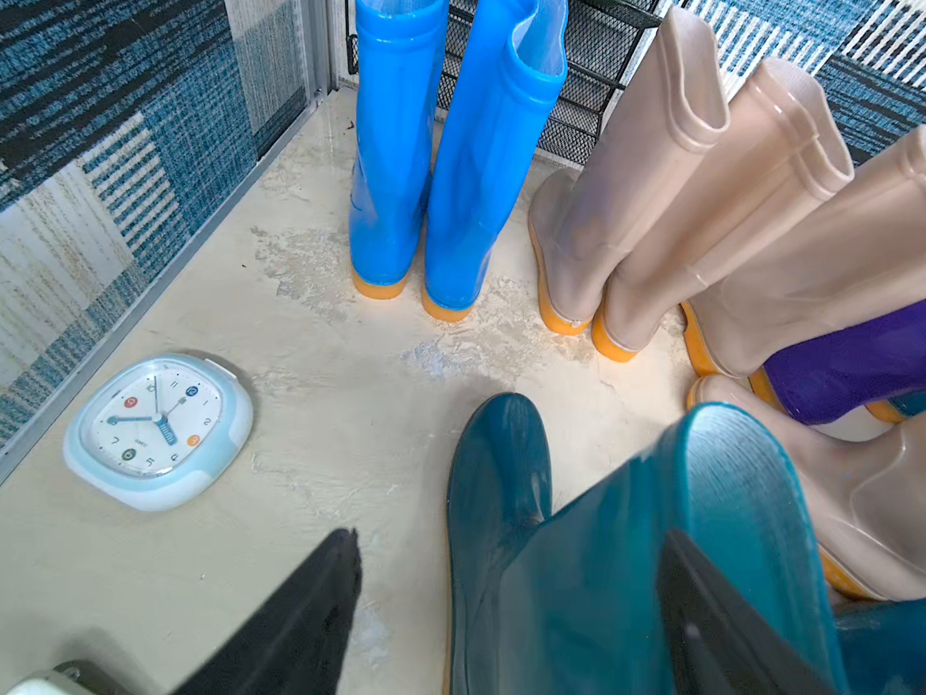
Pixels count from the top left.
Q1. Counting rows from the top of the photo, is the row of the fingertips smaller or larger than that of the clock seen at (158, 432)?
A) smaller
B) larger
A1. B

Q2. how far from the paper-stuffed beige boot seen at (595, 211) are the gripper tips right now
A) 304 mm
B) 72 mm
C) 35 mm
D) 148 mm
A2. A

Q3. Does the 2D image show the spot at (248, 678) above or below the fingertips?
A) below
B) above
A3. A

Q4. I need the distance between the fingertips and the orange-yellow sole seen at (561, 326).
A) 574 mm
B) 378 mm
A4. B

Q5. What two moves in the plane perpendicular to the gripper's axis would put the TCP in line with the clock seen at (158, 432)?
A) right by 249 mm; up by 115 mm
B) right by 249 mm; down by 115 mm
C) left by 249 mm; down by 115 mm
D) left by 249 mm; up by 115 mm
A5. C

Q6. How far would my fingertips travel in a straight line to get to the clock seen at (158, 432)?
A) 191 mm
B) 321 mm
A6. B

